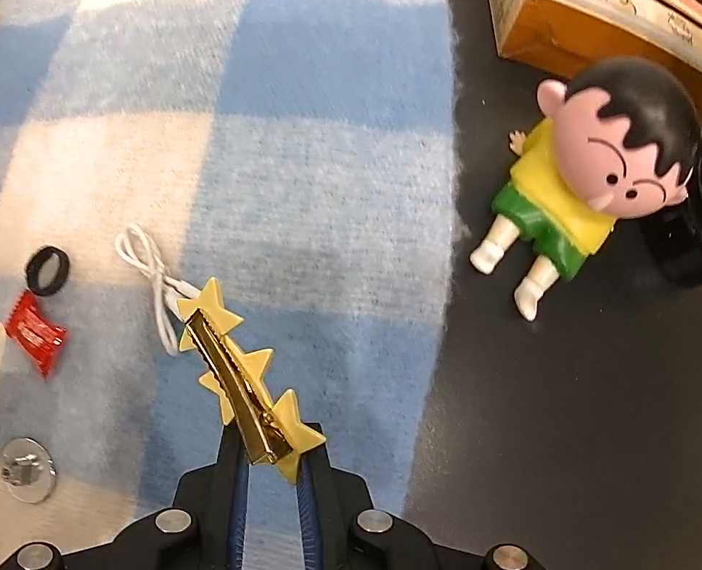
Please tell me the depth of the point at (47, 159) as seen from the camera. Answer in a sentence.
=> I'd say 213 mm.
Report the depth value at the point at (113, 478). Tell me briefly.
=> About 184 mm.
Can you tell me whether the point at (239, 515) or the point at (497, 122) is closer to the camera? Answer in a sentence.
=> That would be the point at (239, 515).
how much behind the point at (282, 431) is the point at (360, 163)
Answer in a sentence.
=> The point at (360, 163) is farther by 119 mm.
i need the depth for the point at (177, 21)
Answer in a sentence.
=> It's 237 mm away.
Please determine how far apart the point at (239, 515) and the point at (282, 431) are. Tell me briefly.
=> Estimated: 28 mm.
